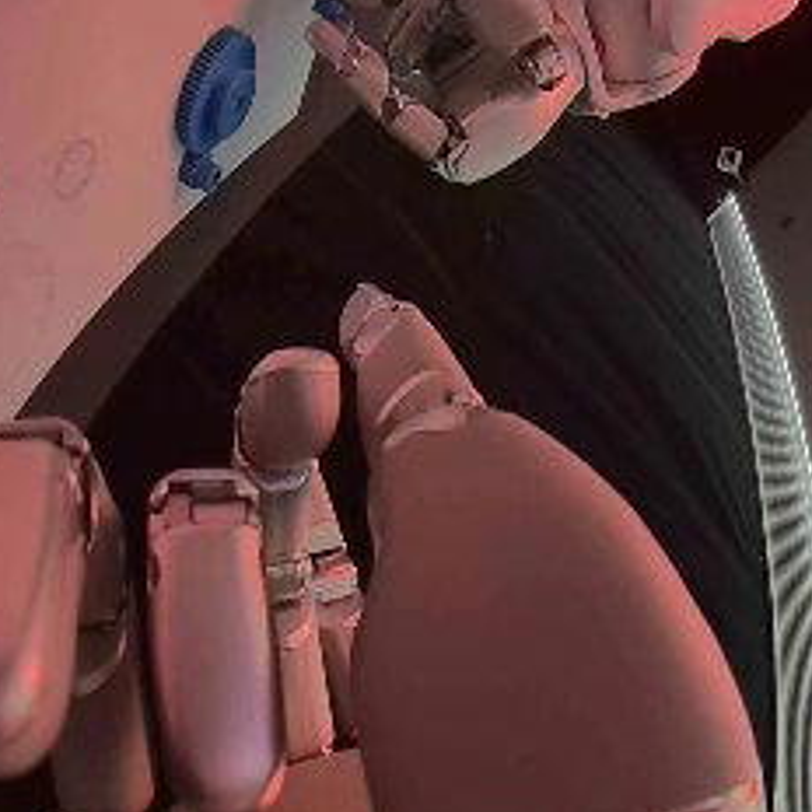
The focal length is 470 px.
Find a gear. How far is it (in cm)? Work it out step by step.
Pixel: (215, 89)
Endpoints: (215, 33), (215, 148)
Size in pixels = 148 - 33 = 115 px
Physical size: about 5.4 cm
Distance from the camera = focal length * physical size / size in pixels = 470 * 5.4 / 115 = 22.1 cm
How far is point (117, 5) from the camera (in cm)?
12.5
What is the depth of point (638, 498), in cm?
119.4
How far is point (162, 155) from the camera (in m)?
0.219
